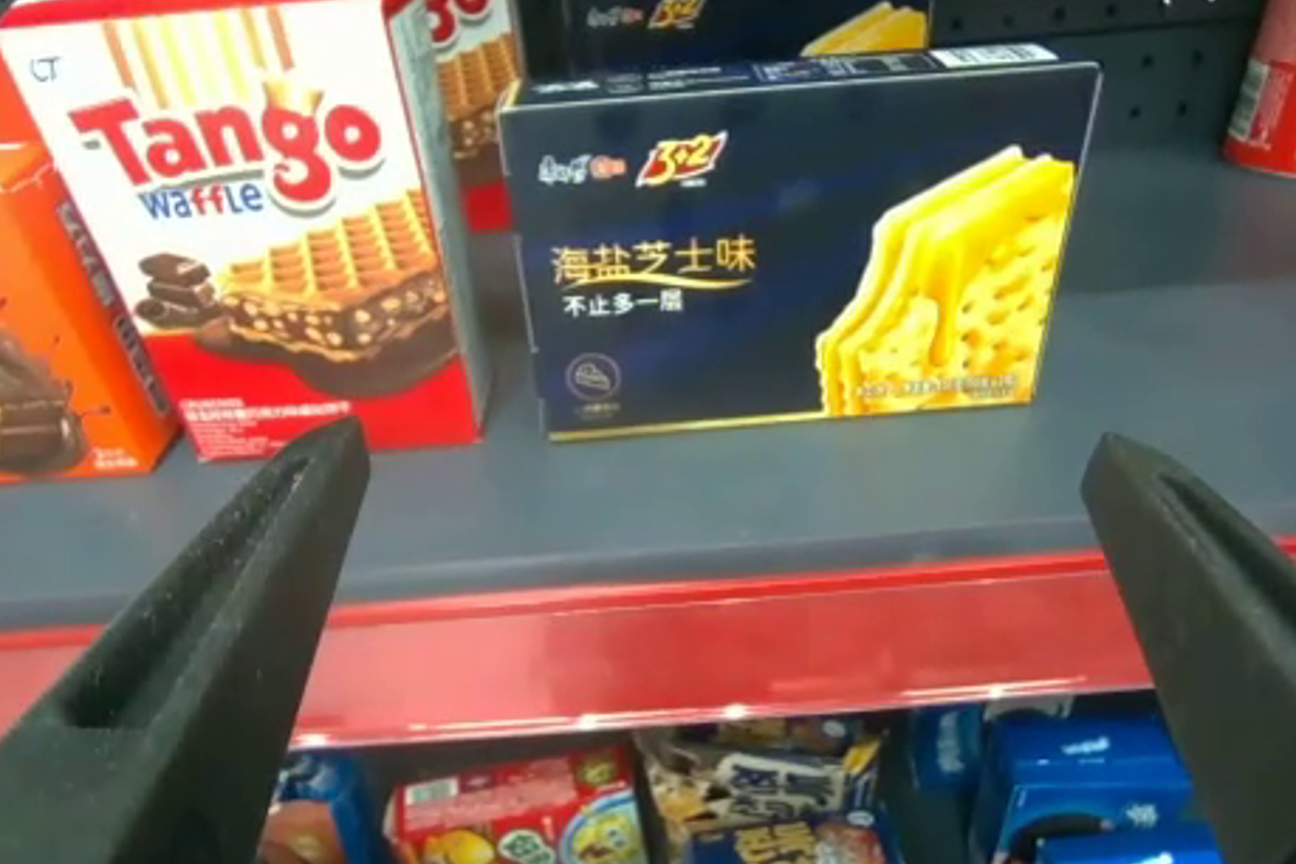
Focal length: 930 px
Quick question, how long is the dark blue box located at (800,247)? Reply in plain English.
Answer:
About 14.9 cm.
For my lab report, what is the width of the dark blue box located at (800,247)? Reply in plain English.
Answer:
Around 9.7 cm, I'd say.
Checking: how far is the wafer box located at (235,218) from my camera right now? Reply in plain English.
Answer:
23.1 cm, roughly.
